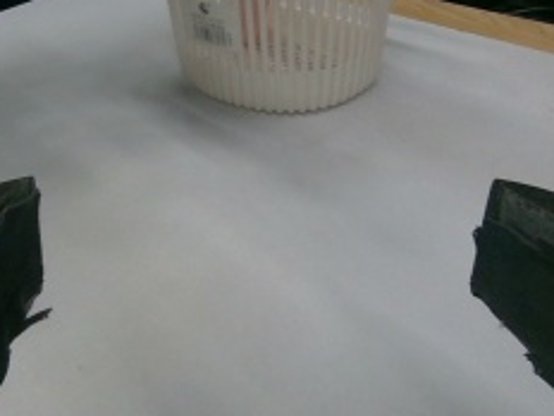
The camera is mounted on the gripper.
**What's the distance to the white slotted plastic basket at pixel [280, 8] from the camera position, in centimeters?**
Looks like 28.6 centimeters.

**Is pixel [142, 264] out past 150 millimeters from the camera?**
yes

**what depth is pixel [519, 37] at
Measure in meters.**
That's 0.454 meters.

